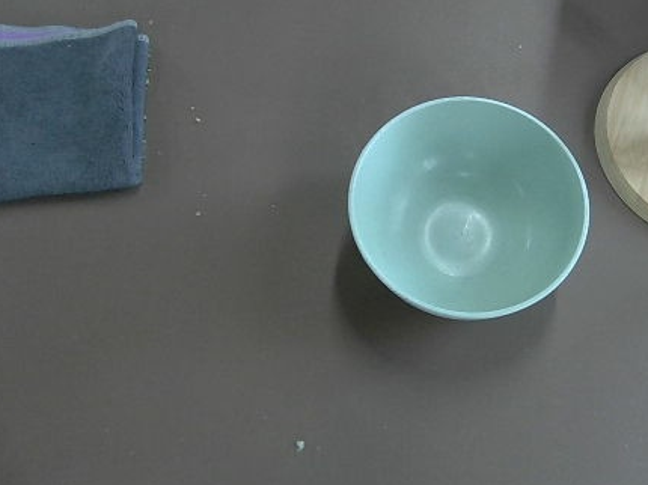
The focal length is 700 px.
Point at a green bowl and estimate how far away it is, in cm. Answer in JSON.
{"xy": [470, 198], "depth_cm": 43.3}
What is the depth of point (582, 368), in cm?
41.1
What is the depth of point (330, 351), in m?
0.409
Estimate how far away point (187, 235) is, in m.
0.432
